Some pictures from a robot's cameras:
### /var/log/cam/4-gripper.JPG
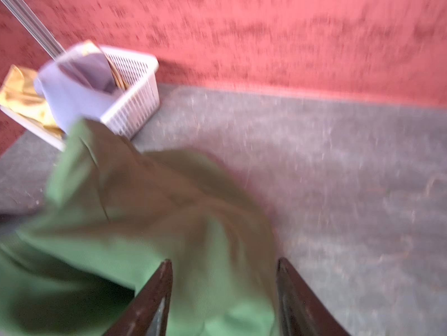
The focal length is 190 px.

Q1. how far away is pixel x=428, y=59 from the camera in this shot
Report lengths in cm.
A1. 32.3 cm

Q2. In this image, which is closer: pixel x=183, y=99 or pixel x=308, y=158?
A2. pixel x=308, y=158

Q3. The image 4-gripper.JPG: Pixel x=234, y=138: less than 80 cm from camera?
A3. yep

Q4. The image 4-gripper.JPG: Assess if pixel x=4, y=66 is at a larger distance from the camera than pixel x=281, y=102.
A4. yep

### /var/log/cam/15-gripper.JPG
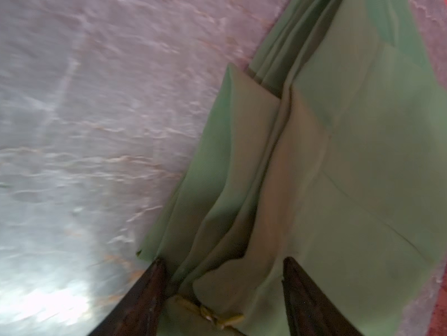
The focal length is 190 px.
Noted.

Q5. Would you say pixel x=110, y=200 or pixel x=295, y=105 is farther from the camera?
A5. pixel x=295, y=105

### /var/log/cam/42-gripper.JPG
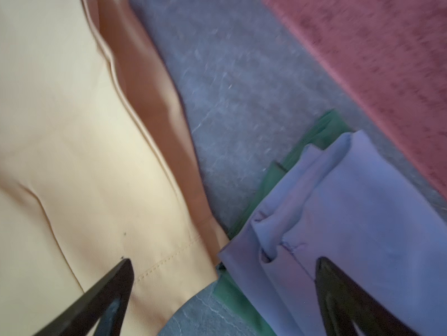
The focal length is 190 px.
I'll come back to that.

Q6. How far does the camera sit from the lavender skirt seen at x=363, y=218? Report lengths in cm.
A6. 19.4 cm

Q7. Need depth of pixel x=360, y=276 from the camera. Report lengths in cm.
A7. 17.7 cm

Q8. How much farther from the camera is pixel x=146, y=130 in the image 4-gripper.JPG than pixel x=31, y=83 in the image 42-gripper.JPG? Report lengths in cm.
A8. 30.1 cm

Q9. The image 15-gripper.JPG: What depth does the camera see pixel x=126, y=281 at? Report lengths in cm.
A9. 9.3 cm

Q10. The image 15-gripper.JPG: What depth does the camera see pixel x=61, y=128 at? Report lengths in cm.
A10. 7.7 cm

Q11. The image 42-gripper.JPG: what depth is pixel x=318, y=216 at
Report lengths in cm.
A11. 18.6 cm

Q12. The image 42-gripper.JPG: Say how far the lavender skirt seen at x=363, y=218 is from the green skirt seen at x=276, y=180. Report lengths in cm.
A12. 9.2 cm

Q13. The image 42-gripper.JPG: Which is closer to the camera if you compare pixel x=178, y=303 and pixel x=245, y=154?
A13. pixel x=178, y=303

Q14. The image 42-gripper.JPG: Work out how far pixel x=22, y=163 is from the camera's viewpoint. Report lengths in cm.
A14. 16.2 cm

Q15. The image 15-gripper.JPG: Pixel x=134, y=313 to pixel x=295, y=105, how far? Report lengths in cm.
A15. 11.8 cm

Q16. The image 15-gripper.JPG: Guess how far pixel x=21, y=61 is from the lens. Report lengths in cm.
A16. 7.0 cm

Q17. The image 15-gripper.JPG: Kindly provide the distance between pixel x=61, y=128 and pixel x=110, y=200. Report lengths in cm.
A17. 3.4 cm

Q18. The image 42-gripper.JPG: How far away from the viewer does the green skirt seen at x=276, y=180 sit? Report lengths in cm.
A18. 21.0 cm

